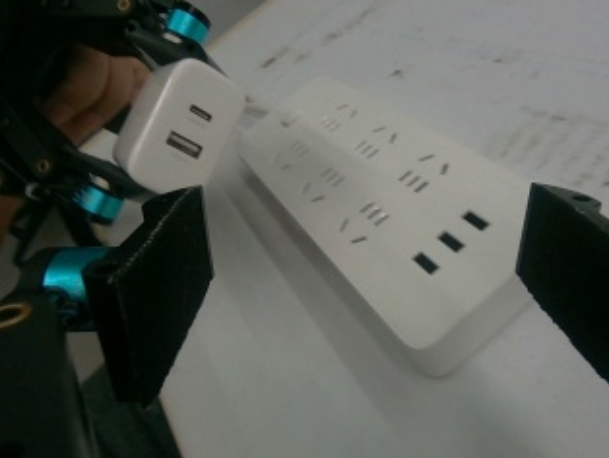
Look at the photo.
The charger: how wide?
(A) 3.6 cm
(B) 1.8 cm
(A) 3.6 cm
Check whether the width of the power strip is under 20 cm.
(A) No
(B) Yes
(B) Yes
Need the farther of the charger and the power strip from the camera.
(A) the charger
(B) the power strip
(B) the power strip
